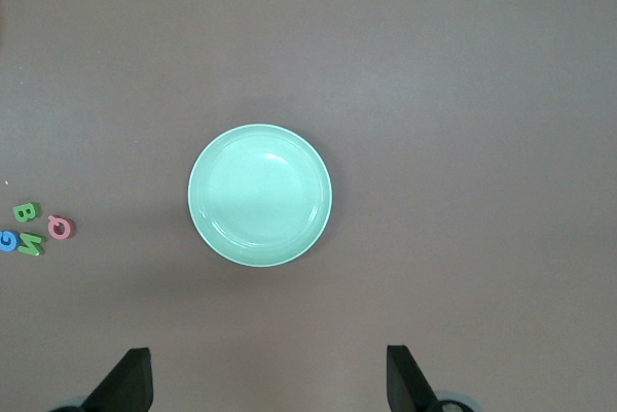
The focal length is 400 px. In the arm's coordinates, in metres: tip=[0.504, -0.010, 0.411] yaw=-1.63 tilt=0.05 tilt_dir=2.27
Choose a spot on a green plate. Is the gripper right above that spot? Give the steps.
Green plate: at (260, 196)
Spot straight below the gripper: (296, 206)
Gap right in the image ≈ -0.051 m
Gap up in the image ≈ 0.015 m
Image right, in the arm's axes = (cos(yaw), sin(yaw)) = (cos(-1.63), sin(-1.63)) = (-0.059, -0.998)
Image up, in the arm's axes = (-sin(yaw), cos(yaw)) = (0.998, -0.059)
Move = gap right · image right + gap up · image up = -0.051 · (-0.059, -0.998) + 0.015 · (0.998, -0.059) = (0.018, 0.050) m
Goal = tip + move = (0.504, -0.010) + (0.018, 0.050) = (0.522, 0.040) m
Length of the move = √(0.018² + 0.050²) = 0.053 m
Lined up (within 0.02 m)? 0.053 ≥ 0.02, so no
